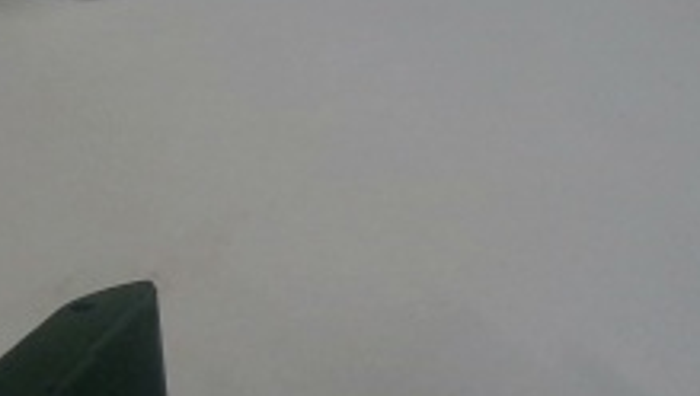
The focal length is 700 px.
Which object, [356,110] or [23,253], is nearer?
[23,253]

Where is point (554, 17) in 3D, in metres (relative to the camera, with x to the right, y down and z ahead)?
(0.080, -0.070, 0.278)

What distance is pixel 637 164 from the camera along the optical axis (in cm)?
21.0

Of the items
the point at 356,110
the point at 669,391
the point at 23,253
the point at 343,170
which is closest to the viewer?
the point at 669,391

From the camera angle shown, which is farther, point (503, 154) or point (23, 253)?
point (503, 154)

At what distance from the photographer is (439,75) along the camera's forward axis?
0.814 ft

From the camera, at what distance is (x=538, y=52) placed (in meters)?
0.258

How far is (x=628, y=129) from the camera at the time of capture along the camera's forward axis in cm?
22.4

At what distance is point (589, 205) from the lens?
197mm

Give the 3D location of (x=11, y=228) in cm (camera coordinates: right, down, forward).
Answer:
(-9.3, 0.9, 19.2)

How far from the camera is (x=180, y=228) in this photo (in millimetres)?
192

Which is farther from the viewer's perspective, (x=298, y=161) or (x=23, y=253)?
(x=298, y=161)

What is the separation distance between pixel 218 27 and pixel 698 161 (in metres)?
0.177

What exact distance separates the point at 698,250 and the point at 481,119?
79 mm

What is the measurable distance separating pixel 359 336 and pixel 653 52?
0.169 m

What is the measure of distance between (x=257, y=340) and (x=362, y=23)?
15.3 centimetres

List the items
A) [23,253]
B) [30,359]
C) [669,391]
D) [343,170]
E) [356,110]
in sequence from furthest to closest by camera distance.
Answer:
[356,110] → [343,170] → [23,253] → [669,391] → [30,359]

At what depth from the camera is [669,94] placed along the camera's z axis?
0.238 meters

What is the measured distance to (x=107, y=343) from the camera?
76 mm

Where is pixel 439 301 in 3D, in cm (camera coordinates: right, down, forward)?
(2.2, 2.6, 17.1)

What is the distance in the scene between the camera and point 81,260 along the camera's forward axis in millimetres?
183

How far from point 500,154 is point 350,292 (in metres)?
0.072

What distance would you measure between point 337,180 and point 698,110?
12.5cm
